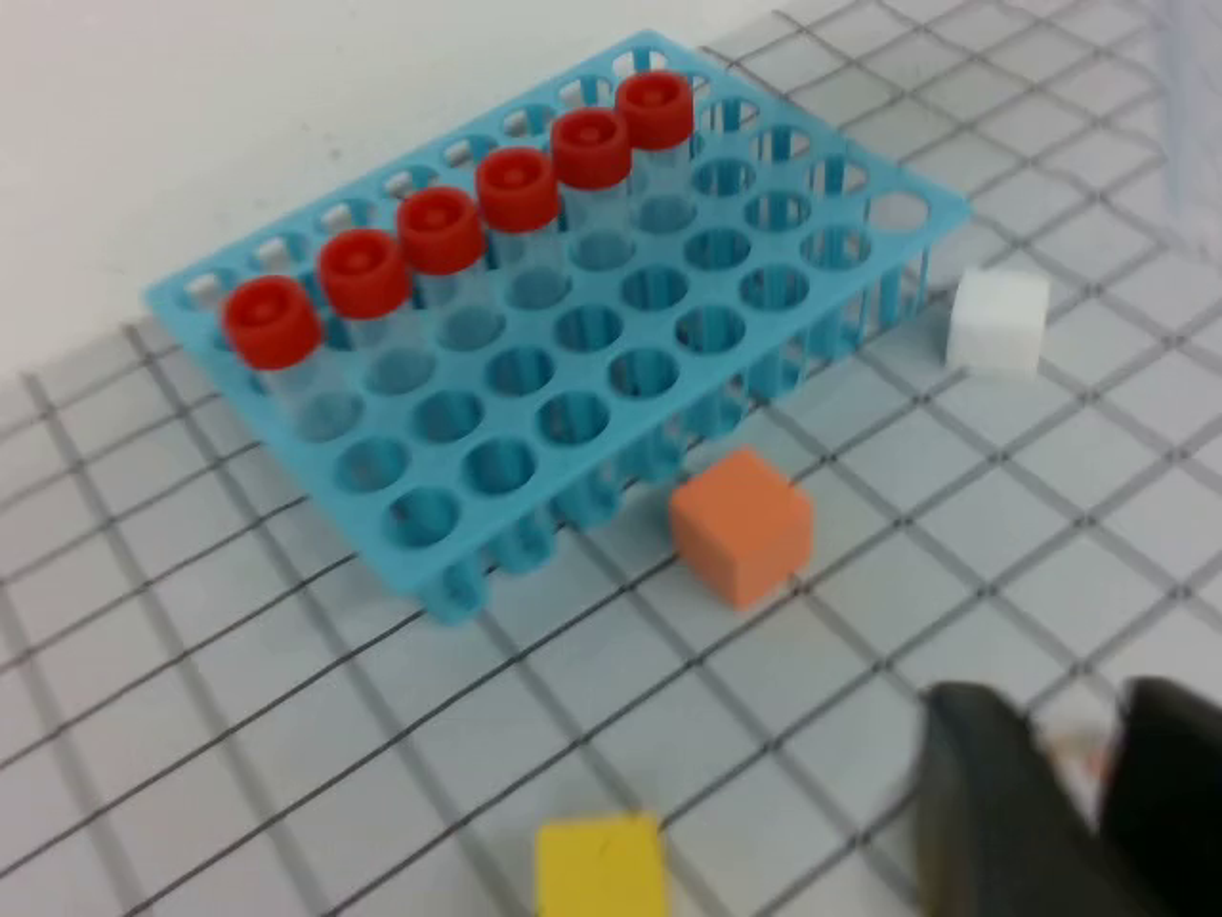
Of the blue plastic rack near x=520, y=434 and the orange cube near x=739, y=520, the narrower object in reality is the orange cube.
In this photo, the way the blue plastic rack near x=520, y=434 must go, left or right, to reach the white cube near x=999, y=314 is right.
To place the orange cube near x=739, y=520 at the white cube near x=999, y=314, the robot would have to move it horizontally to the right in the image.
